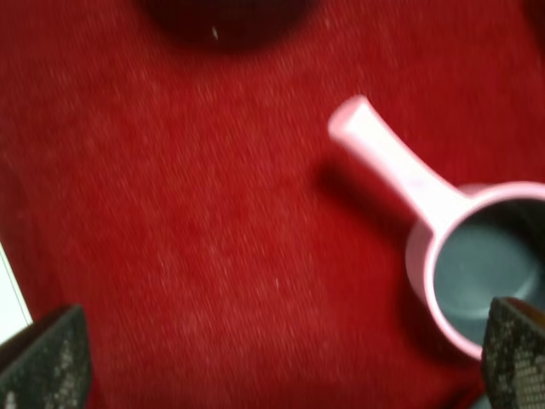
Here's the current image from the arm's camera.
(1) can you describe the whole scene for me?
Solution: a small pink pan with a dark grey inside sits on a bright red surface, over on the right with its handle pointing up and to the left. dark gripper fingers poke in at the bottom corners, and there's a bit of something white at the left edge. a dark round shape is partly visible at the top.
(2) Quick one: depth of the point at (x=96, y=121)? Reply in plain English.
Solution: The camera sees the point at (x=96, y=121) at a depth of 286 millimetres.
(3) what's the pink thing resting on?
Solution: a red surface
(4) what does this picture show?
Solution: it's a close-up from a gripper's camera of a little pink pan lying on a red surface.
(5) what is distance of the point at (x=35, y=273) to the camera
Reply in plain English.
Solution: From the viewpoint of this photo, the point at (x=35, y=273) is 295 millimetres away.
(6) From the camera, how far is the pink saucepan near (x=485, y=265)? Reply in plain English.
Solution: Measured from the camera, the pink saucepan near (x=485, y=265) is 294 millimetres away.
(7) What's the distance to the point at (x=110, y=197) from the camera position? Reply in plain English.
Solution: Relative to the camera, the point at (x=110, y=197) sits at a depth of 291 millimetres.
